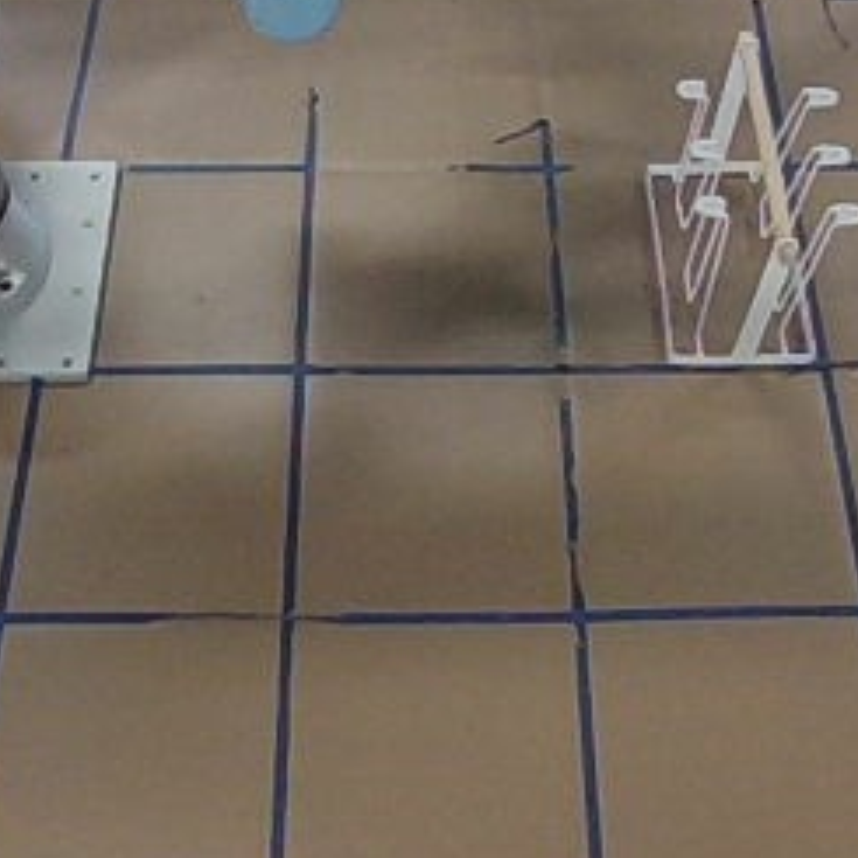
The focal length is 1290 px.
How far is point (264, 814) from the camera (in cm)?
98.3
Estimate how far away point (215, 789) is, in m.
0.996
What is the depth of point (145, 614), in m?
1.064
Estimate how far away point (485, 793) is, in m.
0.994
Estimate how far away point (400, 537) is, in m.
1.097
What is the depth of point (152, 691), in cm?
103.3
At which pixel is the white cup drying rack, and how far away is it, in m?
(768, 246), 1.025 m
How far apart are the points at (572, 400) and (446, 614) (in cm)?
23.3
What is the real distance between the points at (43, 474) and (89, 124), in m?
0.402
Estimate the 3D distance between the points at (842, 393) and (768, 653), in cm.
26.0
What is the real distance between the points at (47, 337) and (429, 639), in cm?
45.1
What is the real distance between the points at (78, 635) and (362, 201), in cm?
50.2
